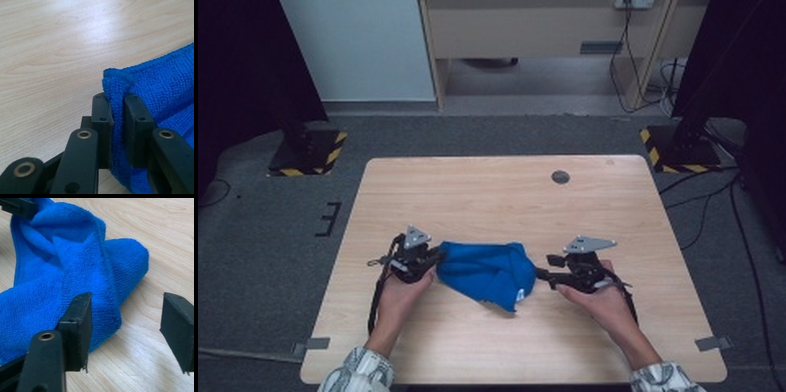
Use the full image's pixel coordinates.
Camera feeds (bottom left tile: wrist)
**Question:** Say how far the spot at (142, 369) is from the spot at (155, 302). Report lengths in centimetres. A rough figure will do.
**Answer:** 6 centimetres

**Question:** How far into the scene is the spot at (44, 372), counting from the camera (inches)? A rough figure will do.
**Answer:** 2 inches

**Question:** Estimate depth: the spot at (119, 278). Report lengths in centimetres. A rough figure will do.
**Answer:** 16 centimetres

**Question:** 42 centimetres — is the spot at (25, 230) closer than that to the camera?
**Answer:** yes

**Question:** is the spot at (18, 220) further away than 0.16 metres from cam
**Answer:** yes

